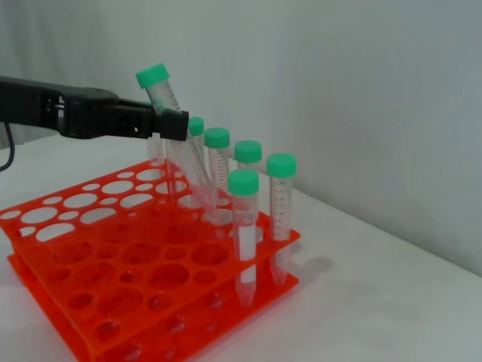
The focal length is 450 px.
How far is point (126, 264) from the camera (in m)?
0.329
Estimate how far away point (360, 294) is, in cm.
36.9
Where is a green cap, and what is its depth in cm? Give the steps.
Location: (243, 180)
Endpoints: (228, 182), (258, 182)
Apparent span = 258 - 228 = 30 px
True span: about 2.0 cm
Depth = focal length * true span / apparent span = 450 * 2.0 / 30 = 30.0 cm
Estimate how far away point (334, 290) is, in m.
0.373
